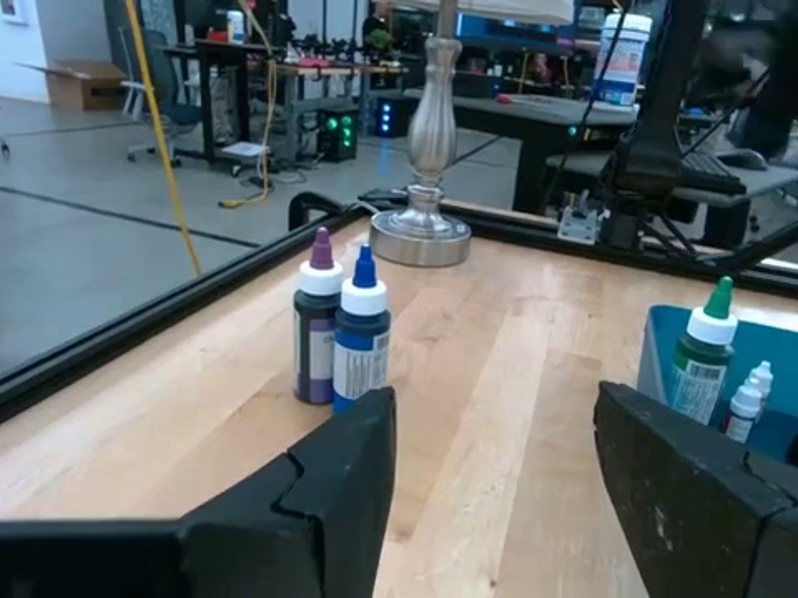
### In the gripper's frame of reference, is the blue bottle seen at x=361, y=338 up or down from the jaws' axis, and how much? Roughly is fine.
The up/down move of the end effector in its own frame that lines it up with the blue bottle seen at x=361, y=338 is 75mm down.

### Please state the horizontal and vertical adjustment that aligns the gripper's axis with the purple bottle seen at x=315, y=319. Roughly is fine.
Move the gripper 91mm to the left and 71mm down.

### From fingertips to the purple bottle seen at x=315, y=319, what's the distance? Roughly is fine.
250mm away.

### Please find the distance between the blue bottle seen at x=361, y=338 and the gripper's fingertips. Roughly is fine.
Distance is 224mm.

